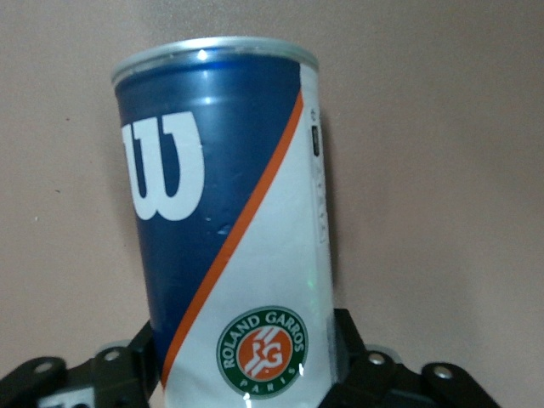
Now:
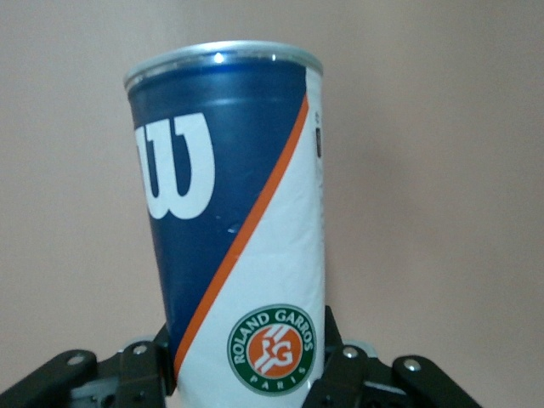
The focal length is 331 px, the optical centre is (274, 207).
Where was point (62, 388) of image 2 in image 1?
on the gripper
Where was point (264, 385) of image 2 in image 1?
moved
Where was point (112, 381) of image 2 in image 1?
on the gripper
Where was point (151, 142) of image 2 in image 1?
moved
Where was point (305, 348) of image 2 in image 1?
moved
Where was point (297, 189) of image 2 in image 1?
moved
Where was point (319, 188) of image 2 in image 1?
moved
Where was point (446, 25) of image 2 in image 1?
out of view
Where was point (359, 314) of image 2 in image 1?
[424, 187]
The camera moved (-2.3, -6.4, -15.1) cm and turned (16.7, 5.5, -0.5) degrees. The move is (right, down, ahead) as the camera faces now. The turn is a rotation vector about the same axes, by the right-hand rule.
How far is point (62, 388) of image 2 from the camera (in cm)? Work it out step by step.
In image 1: it moves with the camera, so can't triangulate
Depth ≈ 9.4 cm
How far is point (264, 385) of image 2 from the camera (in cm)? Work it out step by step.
In image 1: it moved, so can't triangulate
Depth ≈ 10.7 cm
